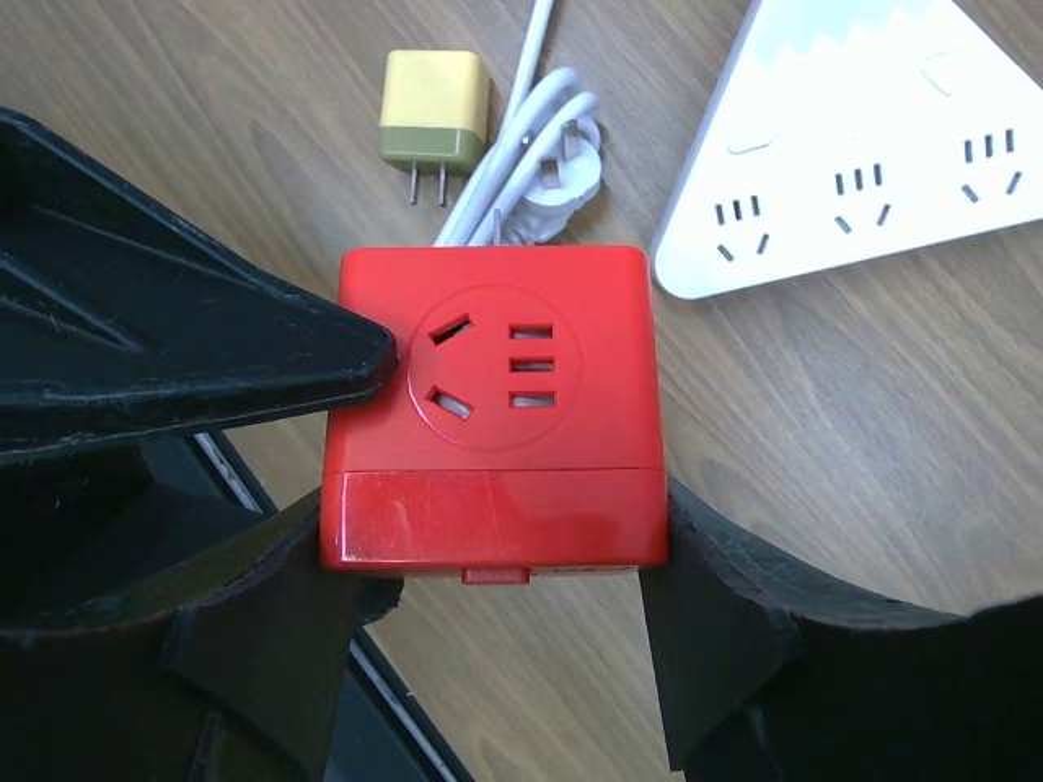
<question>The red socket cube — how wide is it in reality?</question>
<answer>About 58 mm, judging by the image.</answer>
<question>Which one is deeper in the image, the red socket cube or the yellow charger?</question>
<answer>The yellow charger is further away.</answer>
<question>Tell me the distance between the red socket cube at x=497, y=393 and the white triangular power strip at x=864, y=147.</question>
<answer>Best guess: 182 mm.</answer>
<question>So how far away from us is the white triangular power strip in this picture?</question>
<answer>218 mm or so.</answer>
